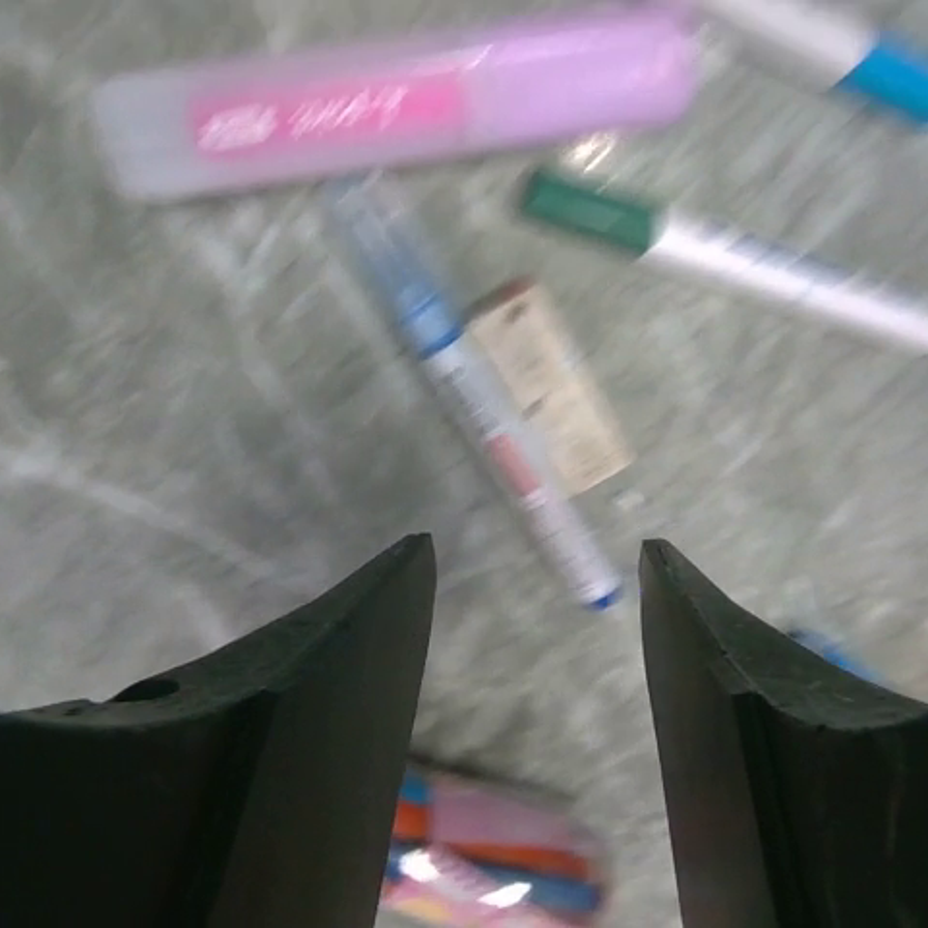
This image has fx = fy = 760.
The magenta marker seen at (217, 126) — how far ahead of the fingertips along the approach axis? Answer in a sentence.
The remaining forward travel before the fingers are even with the magenta marker is 0.061 meters.

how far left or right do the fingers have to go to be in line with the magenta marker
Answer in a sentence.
The off-center distance of the magenta marker from the gripper centerline is 0.061 meters left.

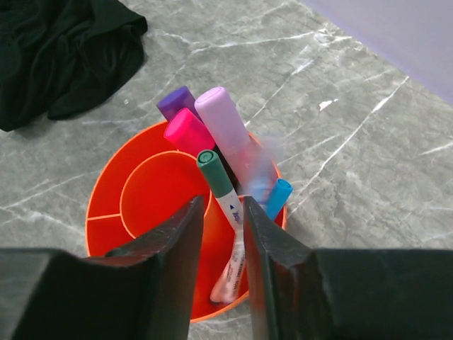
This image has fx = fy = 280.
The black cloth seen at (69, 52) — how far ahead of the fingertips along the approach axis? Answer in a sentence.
The remaining forward travel before the fingers are even with the black cloth is 0.286 meters.

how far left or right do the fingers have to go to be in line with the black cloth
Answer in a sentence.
The off-center distance of the black cloth from the gripper centerline is 0.222 meters left.

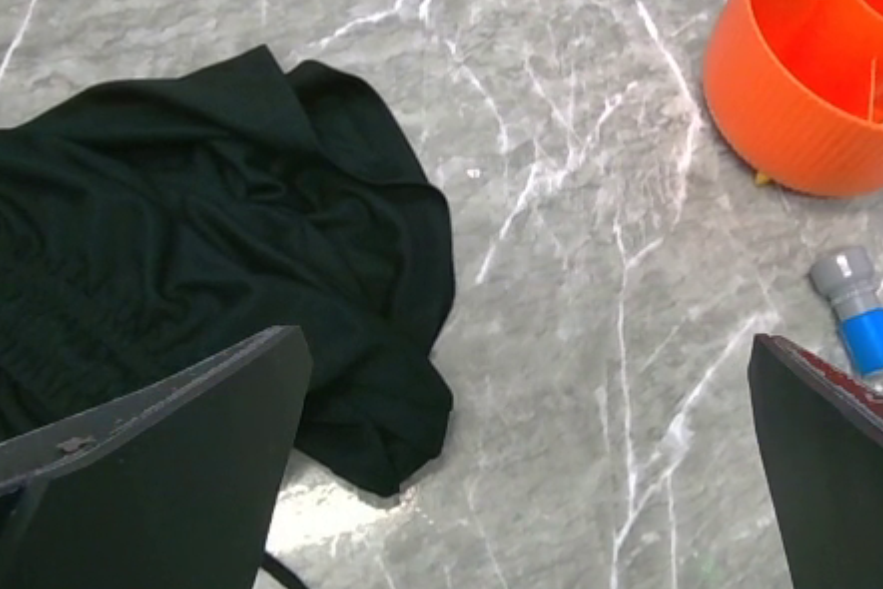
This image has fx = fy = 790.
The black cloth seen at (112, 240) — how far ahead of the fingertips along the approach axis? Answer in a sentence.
The remaining forward travel before the fingers are even with the black cloth seen at (112, 240) is 0.130 meters.

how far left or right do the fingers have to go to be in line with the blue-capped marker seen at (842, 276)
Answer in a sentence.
The off-center distance of the blue-capped marker seen at (842, 276) from the gripper centerline is 0.160 meters right.

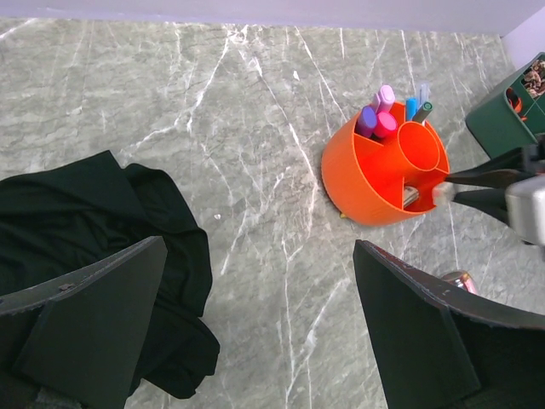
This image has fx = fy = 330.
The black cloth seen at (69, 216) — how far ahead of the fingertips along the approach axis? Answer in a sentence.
The remaining forward travel before the fingers are even with the black cloth seen at (69, 216) is 0.107 meters.

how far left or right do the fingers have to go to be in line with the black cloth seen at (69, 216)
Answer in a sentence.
The off-center distance of the black cloth seen at (69, 216) from the gripper centerline is 0.186 meters left.

